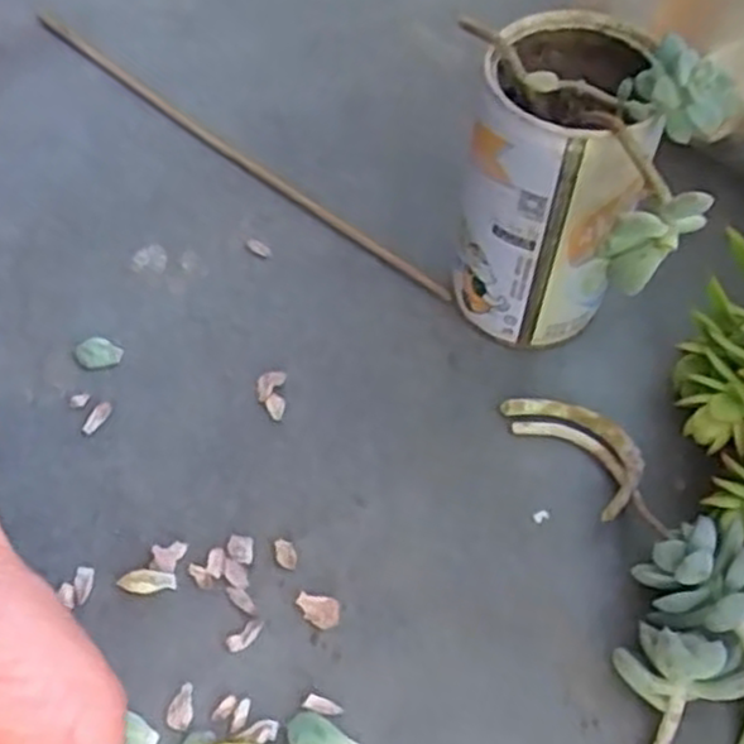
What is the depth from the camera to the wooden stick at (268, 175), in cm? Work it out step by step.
Edge pixels: (38, 18), (453, 302)
Actual size across the view ≈ 24.7 cm
Apparent size = √((453 − 38)² + (302 − 18)²) = 503 px
Focal length ≈ 920 px
Distance = focal length × actual size / apparent size = 920 × 24.7 / 503 = 45.2 cm
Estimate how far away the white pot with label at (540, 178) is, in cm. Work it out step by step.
Edge pixels: (578, 9), (530, 347)
Actual size across the view ≈ 13.5 cm
Apparent size = √((578 − 530)² + (347 − 9)²) = 341 px
Distance = focal length × actual size / apparent size = 920 × 13.5 / 341 = 36.4 cm
